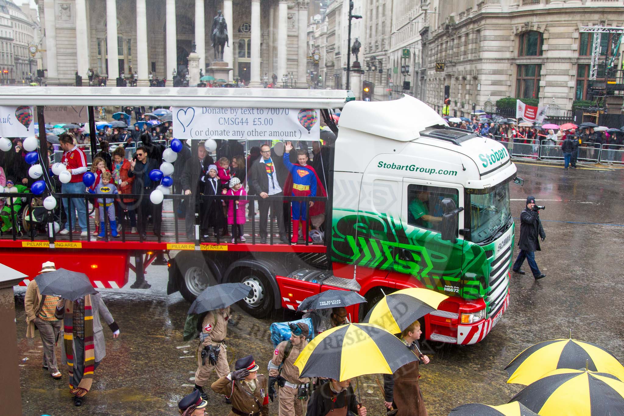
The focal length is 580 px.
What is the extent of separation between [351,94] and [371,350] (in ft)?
16.6

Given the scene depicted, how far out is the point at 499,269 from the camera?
7.93 metres

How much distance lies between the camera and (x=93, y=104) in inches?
347

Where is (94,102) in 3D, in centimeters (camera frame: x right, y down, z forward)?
(-331, -161, 878)

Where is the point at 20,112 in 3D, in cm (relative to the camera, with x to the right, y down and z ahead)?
(-449, -148, 888)

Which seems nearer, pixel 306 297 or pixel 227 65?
pixel 306 297

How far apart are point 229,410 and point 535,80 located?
41204 millimetres

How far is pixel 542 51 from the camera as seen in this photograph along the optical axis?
41.0m

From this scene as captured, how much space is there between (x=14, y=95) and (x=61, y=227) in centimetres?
213

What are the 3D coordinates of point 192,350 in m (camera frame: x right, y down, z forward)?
(-1.66, 1.98, 8.02)

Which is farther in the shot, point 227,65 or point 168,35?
point 168,35

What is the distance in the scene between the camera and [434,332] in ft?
25.5

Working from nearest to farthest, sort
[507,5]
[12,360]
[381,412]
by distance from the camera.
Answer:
1. [12,360]
2. [381,412]
3. [507,5]

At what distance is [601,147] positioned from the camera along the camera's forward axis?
93.4 ft

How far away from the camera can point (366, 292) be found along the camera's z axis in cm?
817

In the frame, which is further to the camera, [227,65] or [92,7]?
[92,7]

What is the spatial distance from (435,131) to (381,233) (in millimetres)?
1750

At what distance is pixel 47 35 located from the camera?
67.6 meters

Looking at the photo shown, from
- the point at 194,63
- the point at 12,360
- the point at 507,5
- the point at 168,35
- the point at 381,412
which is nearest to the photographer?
the point at 12,360

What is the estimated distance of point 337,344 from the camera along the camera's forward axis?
496 centimetres

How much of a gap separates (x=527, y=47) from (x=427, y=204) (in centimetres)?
3942

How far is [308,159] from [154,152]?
265 cm

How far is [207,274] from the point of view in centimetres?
930
